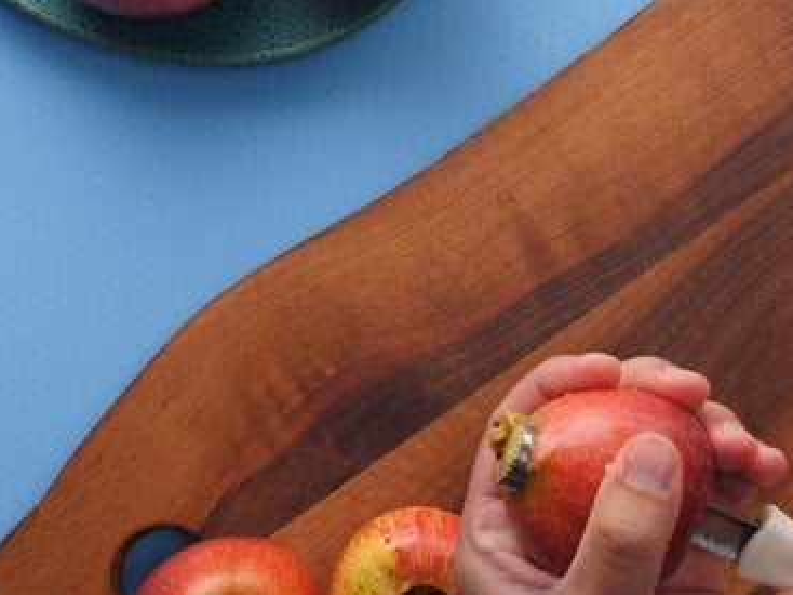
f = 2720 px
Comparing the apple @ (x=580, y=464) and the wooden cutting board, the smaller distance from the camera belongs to the apple.
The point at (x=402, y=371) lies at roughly 101 cm from the camera.
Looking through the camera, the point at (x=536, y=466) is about 86 cm away.
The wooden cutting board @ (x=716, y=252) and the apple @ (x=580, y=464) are 18 cm apart.
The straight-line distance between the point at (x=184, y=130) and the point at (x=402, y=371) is 14 cm.
